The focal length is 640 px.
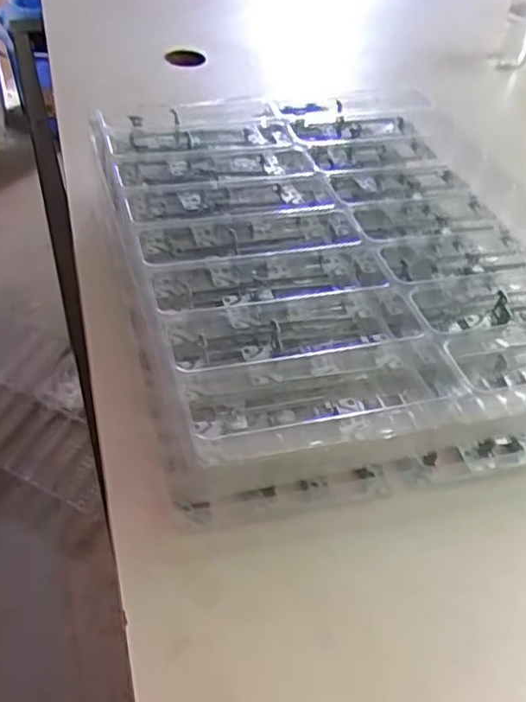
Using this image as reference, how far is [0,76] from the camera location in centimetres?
240.0

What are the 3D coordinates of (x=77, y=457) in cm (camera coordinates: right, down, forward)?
(-37.5, 21.6, 127.2)

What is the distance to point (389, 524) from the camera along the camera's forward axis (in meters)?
0.420

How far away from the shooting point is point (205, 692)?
1.109 feet

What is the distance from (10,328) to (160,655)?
135.4cm

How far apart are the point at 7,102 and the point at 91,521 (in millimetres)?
1816

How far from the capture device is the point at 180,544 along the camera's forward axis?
40.3 cm

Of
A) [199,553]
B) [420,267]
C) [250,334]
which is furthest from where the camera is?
[420,267]

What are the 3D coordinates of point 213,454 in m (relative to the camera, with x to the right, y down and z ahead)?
(-0.029, 0.060, 0.369)

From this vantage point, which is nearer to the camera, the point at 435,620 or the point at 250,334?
the point at 435,620

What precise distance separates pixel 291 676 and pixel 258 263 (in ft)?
0.925

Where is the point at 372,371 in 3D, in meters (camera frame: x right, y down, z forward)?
(0.072, 0.014, 0.426)

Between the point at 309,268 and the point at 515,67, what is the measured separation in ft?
2.253

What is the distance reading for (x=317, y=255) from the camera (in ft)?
1.601

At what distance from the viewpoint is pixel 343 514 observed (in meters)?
0.420

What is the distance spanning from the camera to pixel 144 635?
355 millimetres

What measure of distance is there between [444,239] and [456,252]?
0.050 ft

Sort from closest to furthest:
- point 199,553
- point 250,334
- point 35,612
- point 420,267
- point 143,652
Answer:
1. point 143,652
2. point 199,553
3. point 250,334
4. point 420,267
5. point 35,612

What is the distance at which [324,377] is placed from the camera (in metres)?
0.418

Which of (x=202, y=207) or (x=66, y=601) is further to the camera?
(x=66, y=601)

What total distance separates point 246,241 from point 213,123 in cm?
18.5

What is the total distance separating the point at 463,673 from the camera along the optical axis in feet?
1.145

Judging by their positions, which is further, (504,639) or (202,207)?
(202,207)
